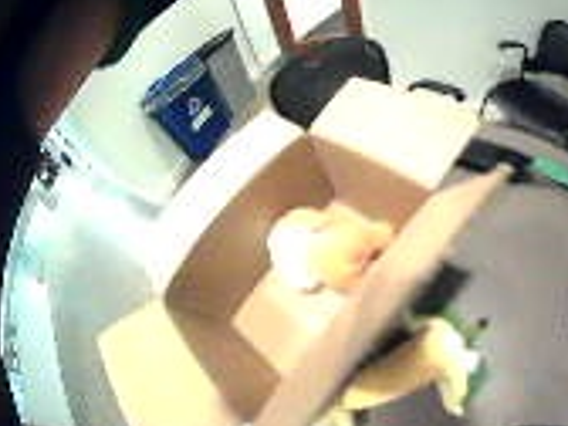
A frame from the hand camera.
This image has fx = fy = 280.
How far into the scene is the surface at (163, 245), counting from the camera? Roughly is fine.
Approx. 284 mm.

In this picture, how far from the camera is the surface at (258, 299)? Roughly is fine.
Approx. 331 mm.

depth of the surface at (424, 130)
Roughly is fine.
Approx. 222 mm.

Can you measure the surface at (393, 120) to the surface at (387, 143)? Roughly is fine.
Approx. 27 mm.

If I drew a straight line from the surface at (424, 130) to the surface at (258, 299), how long would it be? Roughly is fine.
Approx. 260 mm.

How far away does the surface at (393, 120) sit from the point where this was shot? Roughly is fine.
Approx. 243 mm.

How much further away from here is the surface at (268, 285) than the surface at (387, 143)? Roughly is fine.
Approx. 93 mm.

